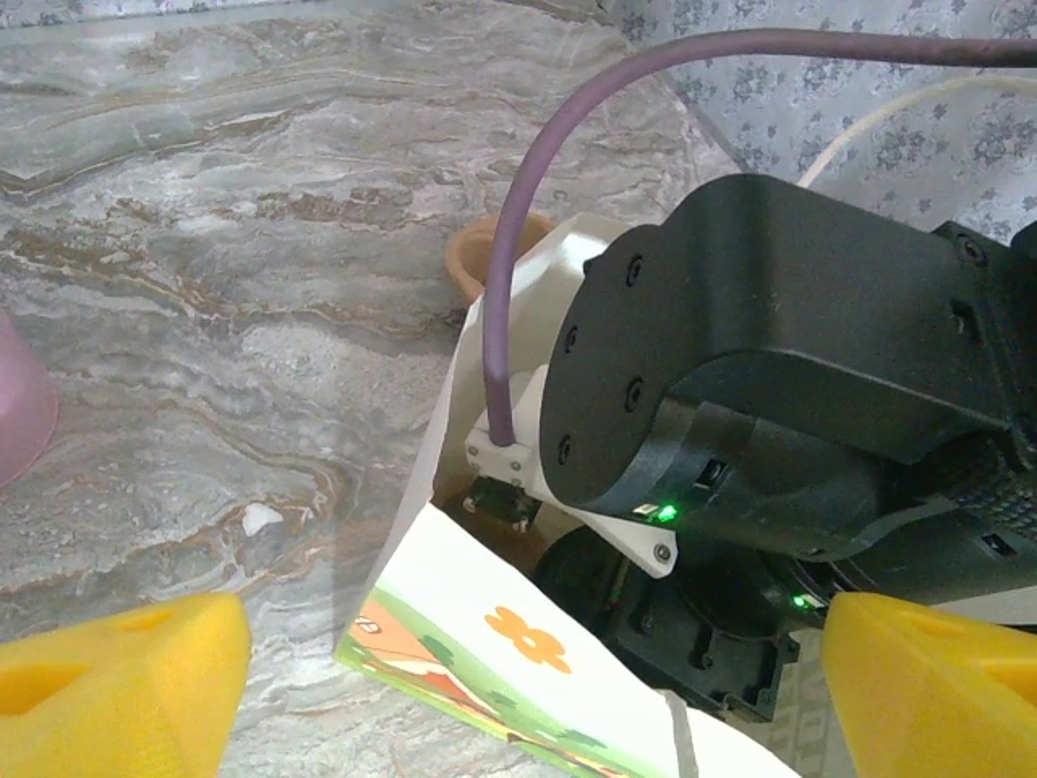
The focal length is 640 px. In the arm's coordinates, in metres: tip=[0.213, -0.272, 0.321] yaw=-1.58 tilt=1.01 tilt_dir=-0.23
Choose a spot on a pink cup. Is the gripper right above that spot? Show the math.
Pink cup: at (26, 388)
Where the gripper would land: (353, 723)
Offset right in the picture ~ -0.189 m
Offset up in the picture ~ 0.147 m
Picture right, in the arm's axes = (cos(yaw), sin(yaw)) = (cos(-1.58), sin(-1.58)) = (-0.009, -1.000)
Picture up, in the arm's axes = (-sin(yaw), cos(yaw)) = (1.000, -0.009)
Move = offset right * picture right + offset up * picture up = -0.189 * (-0.009, -1.000) + 0.147 * (1.000, -0.009) = (0.149, 0.188) m
Goal = tip + move = (0.213, -0.272) + (0.149, 0.188) = (0.362, -0.084) m
Length of the move = sqrt(0.149**2 + 0.188**2) = 0.240 m
Lined up (within 0.02 m)? 0.240 >= 0.02, so no
